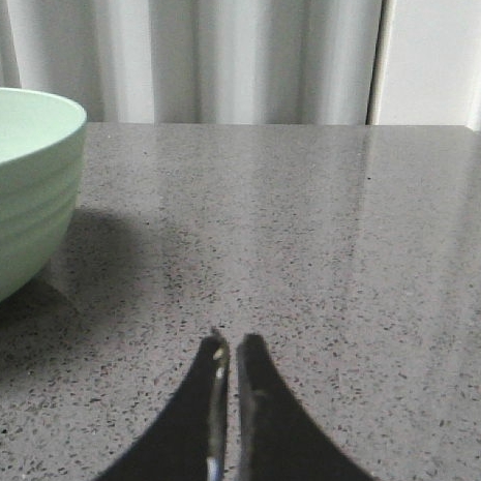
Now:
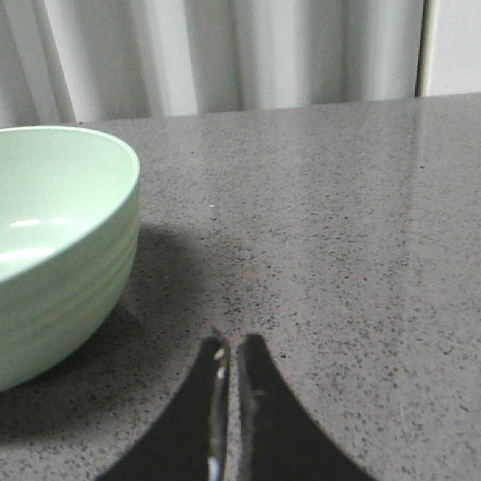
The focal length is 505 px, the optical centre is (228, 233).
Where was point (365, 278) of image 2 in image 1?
[310, 264]
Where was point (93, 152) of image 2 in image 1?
[39, 114]
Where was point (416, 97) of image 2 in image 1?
[366, 125]
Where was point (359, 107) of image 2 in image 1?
[312, 128]
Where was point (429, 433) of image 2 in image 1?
[367, 397]
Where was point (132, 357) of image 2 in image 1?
[59, 321]
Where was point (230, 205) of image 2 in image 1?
[179, 197]
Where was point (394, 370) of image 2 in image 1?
[334, 341]
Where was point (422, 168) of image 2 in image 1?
[369, 179]
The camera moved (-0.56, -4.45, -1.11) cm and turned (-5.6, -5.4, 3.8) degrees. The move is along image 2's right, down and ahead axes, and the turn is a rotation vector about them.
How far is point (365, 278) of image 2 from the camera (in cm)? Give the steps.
Match in image 1: (310, 264)
Lens distortion: small
With the camera's turn undone = (310, 264) rotated by (5.6, 5.4, -3.8) degrees = (360, 208)
Disparity in y = 208 - 278 = -70 px
Pixels from centre = 208 - 233 = -25 px
Depth = (focal length × move down - pixels from centre × move ahead) / disparity = (505 × (-4.45) - (-25) × (-1.11)) / (-70) = (-2247.25 - 27.75) / (-70) = -2275 / (-70) = 32.5 cm
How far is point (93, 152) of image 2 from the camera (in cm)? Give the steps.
Match in image 1: (39, 114)
Lens distortion: small
With the camera's turn undone = (39, 114) rotated by (5.6, 5.4, -3.8) degrees = (78, 76)
Disparity in y = 76 - 152 = -76 px
Pixels from centre = 76 - 233 = -157 px
Depth = (focal length × move down - pixels from centre × move ahead) / disparity = (505 × (-4.45) - (-157) × (-1.11)) / (-76) = (-2247.25 - 174.27) / (-76) = -2421.52 / (-76) = 31.9 cm
